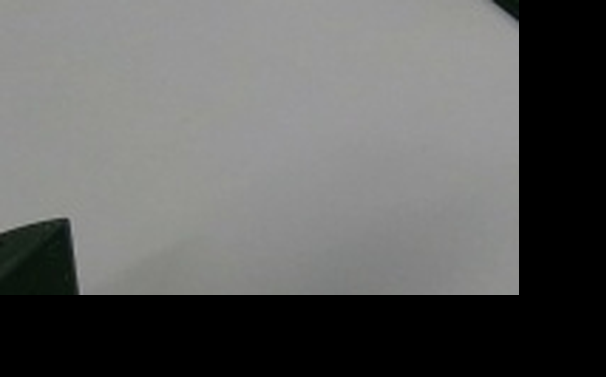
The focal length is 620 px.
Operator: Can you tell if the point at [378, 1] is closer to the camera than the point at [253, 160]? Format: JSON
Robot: {"value": false}
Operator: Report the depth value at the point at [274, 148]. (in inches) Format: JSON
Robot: {"value_in": 6.4}
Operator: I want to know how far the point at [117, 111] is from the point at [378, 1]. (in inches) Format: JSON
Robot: {"value_in": 3.4}
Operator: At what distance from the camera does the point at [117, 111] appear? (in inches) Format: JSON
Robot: {"value_in": 6.7}
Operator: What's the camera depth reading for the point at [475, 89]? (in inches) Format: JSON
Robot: {"value_in": 6.7}
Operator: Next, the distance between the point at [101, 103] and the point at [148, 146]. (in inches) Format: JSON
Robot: {"value_in": 0.8}
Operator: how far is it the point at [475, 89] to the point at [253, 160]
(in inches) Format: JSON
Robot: {"value_in": 2.6}
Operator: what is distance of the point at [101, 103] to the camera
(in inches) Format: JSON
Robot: {"value_in": 6.8}
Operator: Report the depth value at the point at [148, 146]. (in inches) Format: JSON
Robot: {"value_in": 6.5}
